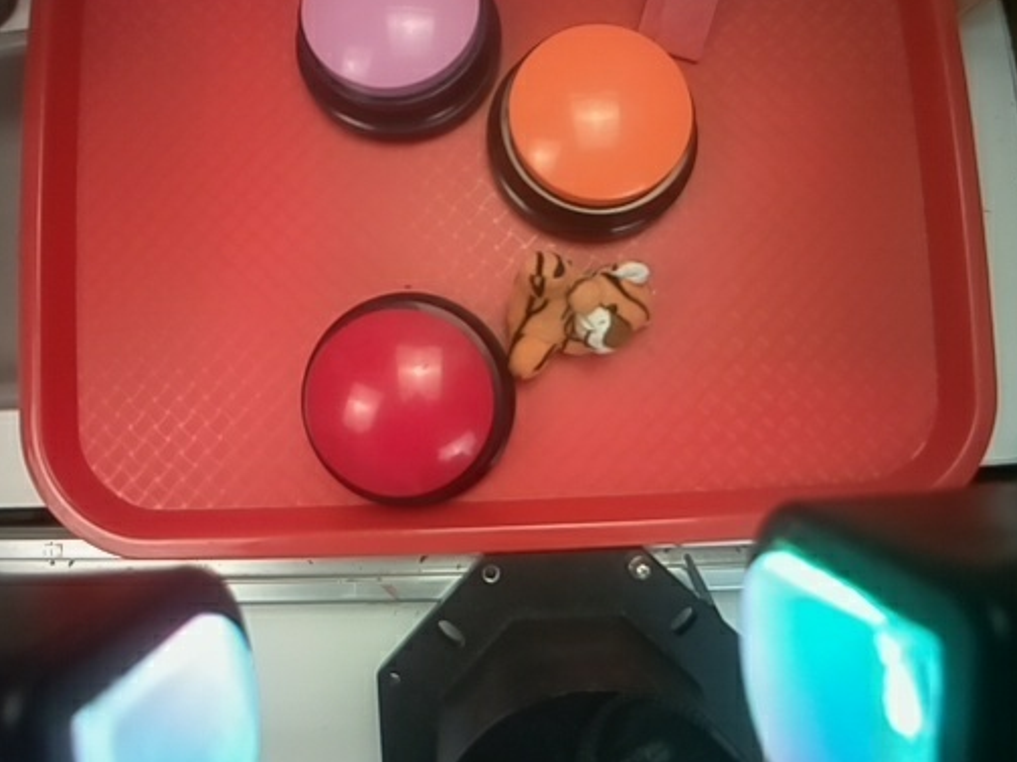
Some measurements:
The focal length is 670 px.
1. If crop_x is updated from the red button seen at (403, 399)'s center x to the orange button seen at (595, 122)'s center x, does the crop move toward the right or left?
right
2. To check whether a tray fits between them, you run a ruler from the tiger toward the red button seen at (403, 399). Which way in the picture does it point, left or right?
left
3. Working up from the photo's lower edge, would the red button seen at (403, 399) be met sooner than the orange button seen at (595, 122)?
yes
